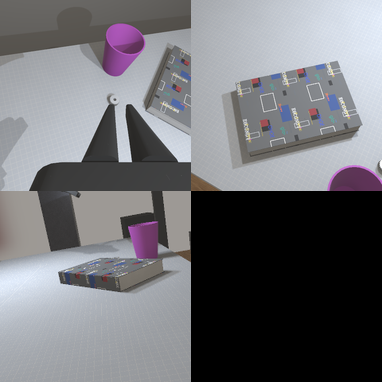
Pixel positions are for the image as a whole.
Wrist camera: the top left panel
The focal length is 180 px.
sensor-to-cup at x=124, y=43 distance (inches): 17.1
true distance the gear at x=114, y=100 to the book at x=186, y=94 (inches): 7.1
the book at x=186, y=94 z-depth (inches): 16.9
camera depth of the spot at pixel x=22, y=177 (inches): 12.8
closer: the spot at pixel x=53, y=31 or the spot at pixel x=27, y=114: spot at pixel x=27, y=114
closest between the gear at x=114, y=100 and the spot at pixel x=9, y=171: spot at pixel x=9, y=171
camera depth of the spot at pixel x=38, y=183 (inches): 2.9
